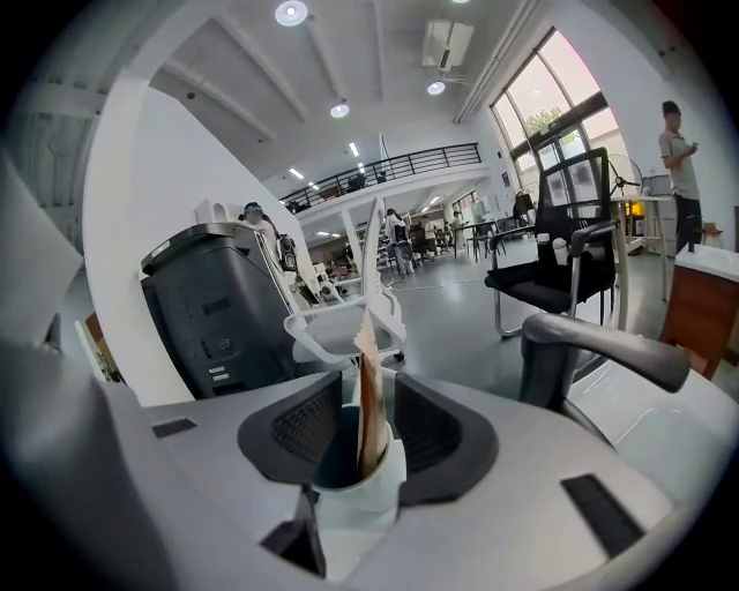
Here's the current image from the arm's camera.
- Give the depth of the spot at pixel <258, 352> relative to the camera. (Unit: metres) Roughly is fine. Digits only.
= 0.63
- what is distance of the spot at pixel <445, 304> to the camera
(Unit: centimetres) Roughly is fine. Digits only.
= 177
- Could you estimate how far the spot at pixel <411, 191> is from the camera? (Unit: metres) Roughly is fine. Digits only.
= 4.84
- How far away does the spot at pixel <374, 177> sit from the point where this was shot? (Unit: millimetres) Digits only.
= 5087
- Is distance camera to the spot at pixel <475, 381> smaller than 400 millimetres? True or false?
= False
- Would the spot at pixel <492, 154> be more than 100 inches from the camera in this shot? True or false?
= True
